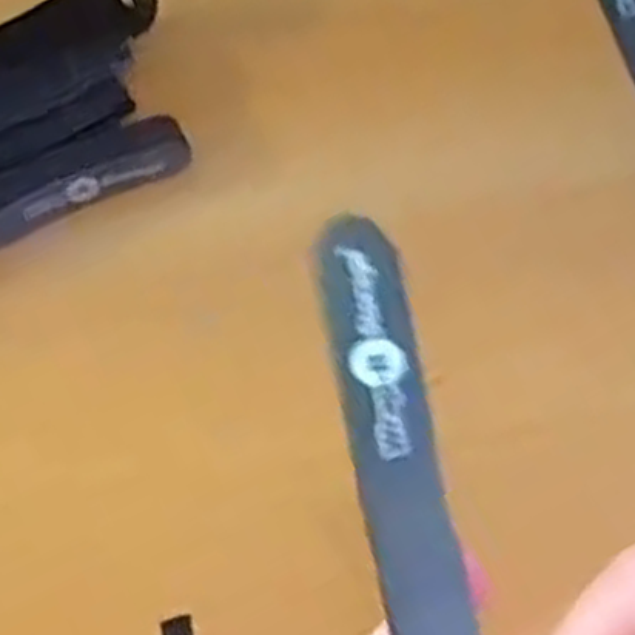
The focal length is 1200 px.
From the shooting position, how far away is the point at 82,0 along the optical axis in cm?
48.5

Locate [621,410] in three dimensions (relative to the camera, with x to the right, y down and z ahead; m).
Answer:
(0.113, 0.034, 0.452)

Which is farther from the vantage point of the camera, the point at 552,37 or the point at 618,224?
the point at 552,37

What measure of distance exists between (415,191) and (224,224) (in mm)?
76

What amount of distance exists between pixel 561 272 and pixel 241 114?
0.143m

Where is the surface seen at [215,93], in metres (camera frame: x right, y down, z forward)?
(-0.042, -0.092, 0.488)

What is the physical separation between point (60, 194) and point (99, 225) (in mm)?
20

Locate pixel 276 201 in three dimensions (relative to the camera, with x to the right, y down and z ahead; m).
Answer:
(-0.016, -0.046, 0.467)

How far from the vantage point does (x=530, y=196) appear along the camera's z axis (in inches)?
18.28

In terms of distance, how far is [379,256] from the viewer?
317 mm

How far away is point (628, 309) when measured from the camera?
0.446 metres

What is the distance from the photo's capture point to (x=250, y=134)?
18.91 inches

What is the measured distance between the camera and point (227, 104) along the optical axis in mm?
487

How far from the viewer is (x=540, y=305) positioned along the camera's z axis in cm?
45.7

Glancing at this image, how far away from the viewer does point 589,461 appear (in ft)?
1.502

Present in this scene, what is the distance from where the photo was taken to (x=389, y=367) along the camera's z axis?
0.990ft

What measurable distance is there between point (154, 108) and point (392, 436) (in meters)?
0.231

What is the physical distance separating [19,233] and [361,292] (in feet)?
0.649

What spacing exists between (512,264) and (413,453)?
0.179m
